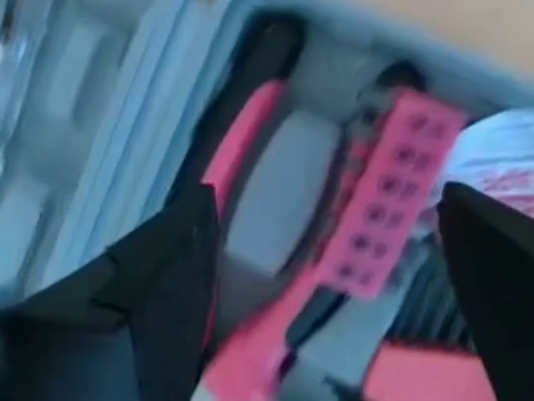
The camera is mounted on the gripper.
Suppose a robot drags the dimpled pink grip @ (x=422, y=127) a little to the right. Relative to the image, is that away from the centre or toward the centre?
Away from the centre.

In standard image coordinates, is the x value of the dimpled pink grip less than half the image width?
No.

